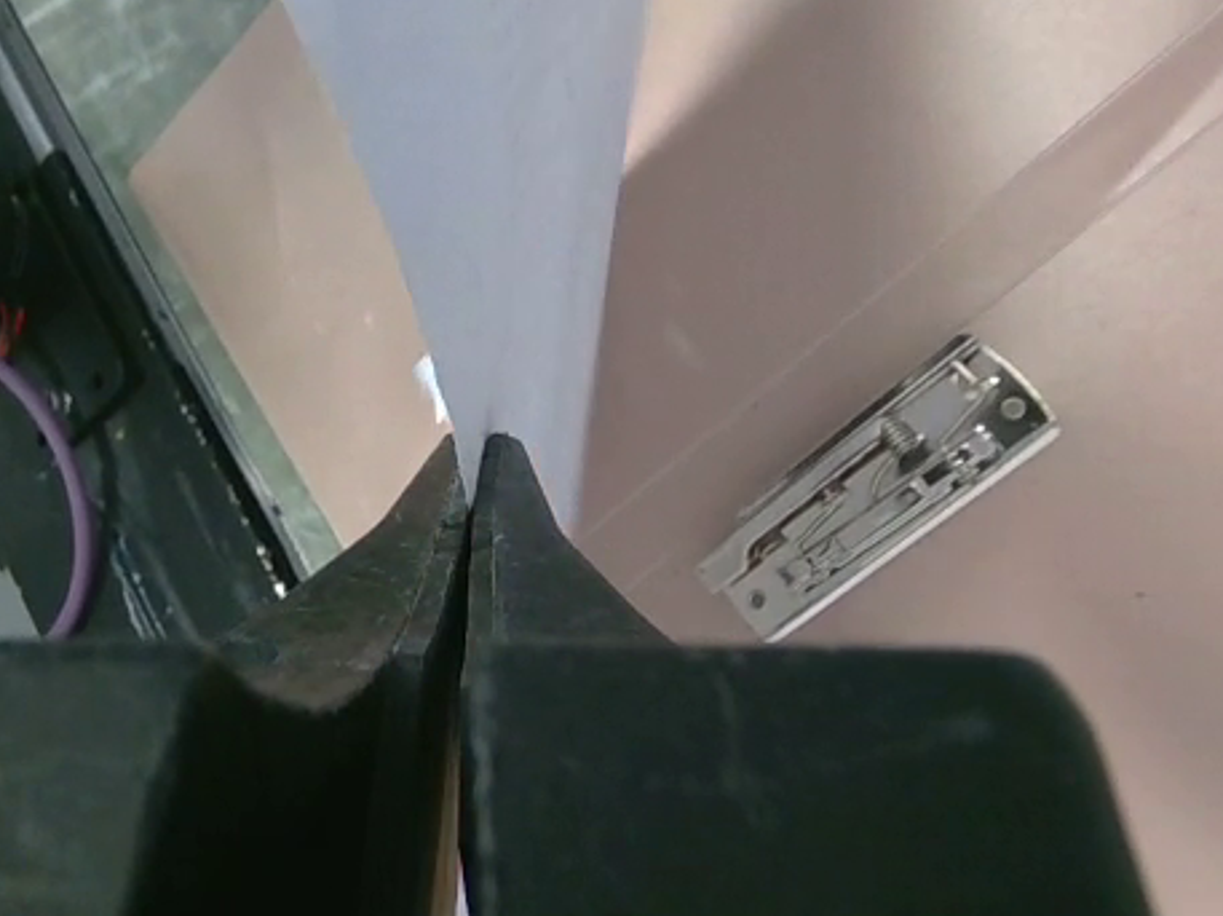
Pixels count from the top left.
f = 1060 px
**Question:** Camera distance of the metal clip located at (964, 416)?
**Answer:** 27.6cm

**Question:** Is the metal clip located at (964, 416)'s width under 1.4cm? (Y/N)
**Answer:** N

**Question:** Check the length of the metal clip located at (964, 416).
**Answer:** 9.9cm

